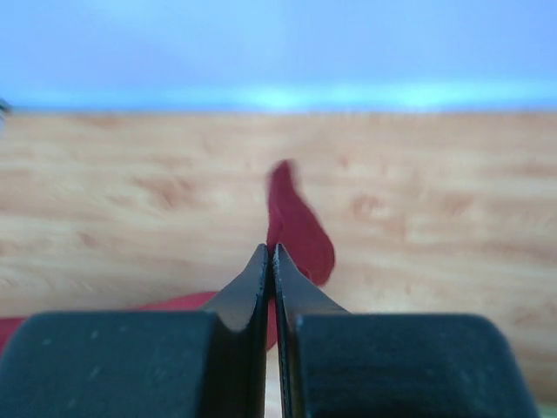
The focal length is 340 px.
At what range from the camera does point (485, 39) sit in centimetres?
39.7

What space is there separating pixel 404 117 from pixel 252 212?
0.872ft

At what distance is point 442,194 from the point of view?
1.498ft

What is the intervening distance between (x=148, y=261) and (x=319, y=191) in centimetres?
28.9

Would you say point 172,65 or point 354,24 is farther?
point 172,65

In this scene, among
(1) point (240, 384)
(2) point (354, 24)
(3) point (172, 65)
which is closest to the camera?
(1) point (240, 384)

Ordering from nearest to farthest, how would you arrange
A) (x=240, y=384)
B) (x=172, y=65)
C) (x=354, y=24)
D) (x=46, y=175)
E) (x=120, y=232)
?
1. (x=240, y=384)
2. (x=354, y=24)
3. (x=172, y=65)
4. (x=120, y=232)
5. (x=46, y=175)

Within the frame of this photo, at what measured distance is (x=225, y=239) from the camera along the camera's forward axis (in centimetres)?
51.1

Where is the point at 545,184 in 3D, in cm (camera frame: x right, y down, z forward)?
(35.1, -3.0, 43.1)

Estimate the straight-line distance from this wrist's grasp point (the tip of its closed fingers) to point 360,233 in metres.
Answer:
0.341

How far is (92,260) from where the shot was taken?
1.814ft

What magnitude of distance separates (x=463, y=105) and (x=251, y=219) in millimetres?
351

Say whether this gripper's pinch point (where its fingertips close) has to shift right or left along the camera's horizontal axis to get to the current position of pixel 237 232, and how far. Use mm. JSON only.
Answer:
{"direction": "left", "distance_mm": 55}

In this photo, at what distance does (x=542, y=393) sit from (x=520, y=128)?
0.329 m

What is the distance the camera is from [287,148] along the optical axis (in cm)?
52.9

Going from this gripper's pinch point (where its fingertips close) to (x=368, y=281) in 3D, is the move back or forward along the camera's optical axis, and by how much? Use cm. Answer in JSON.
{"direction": "forward", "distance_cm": 29.9}

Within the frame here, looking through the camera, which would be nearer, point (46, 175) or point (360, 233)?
point (360, 233)

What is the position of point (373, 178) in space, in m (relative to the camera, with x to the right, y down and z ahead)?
(0.142, -0.042, 0.484)

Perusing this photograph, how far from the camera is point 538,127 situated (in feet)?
1.483

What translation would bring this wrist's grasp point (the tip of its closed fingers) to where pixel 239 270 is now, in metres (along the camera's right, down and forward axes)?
(-0.050, 0.071, 0.344)

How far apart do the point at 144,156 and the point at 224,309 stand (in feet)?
1.849

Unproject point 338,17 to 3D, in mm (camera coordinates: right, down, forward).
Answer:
(76, -224, 394)

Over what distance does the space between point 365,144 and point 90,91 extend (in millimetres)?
510

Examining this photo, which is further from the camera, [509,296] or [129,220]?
[129,220]

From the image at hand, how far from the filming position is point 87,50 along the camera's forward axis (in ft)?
1.665

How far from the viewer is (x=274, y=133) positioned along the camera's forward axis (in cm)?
54.1

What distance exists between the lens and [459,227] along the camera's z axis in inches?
17.34
